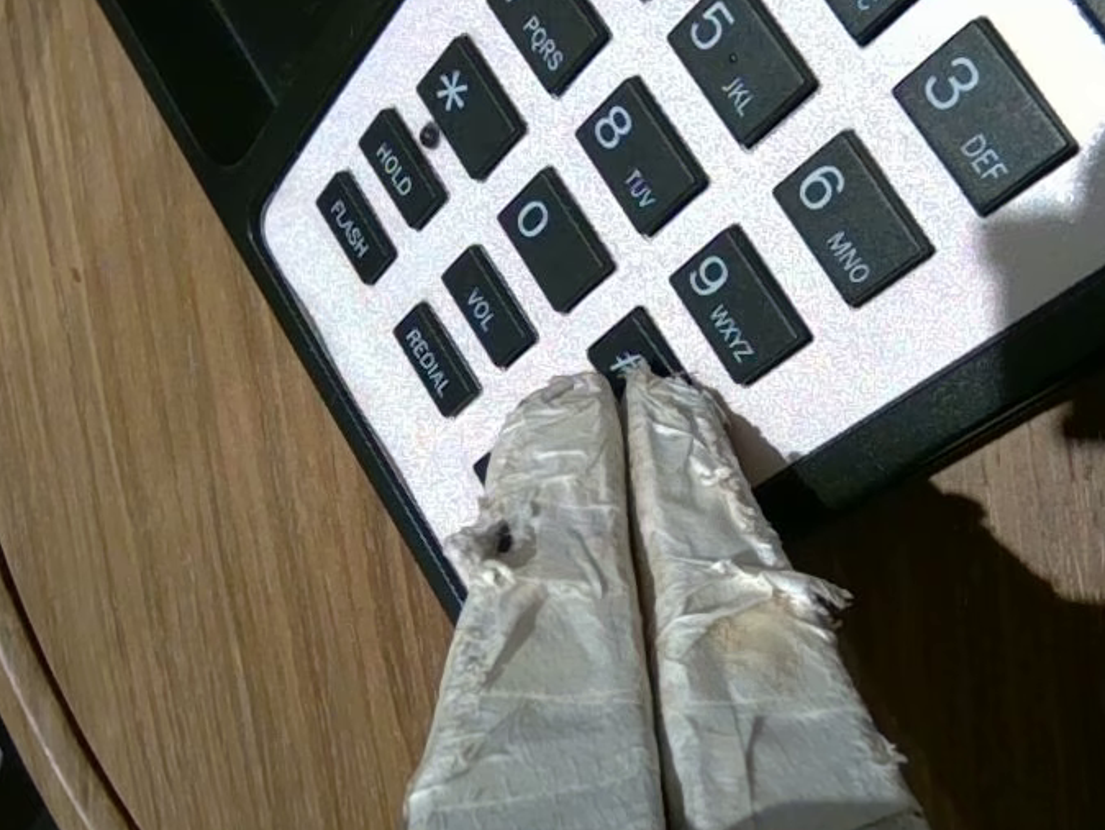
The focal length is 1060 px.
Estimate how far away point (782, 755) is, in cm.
7.8
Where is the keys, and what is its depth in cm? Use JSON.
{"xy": [735, 58], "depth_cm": 10.7}
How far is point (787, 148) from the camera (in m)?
0.106
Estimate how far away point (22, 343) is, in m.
0.259
